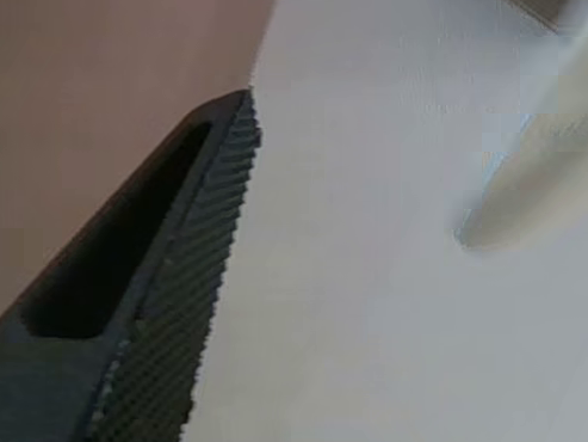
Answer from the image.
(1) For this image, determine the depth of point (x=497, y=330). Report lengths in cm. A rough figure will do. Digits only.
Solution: 30
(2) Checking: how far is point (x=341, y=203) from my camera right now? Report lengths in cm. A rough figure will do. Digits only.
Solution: 32
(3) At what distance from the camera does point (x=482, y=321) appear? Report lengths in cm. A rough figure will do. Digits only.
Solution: 30
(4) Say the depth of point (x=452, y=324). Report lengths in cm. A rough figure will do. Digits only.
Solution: 31
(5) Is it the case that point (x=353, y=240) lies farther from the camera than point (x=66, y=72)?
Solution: Nope
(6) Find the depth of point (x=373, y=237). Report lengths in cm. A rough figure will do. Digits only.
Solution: 32
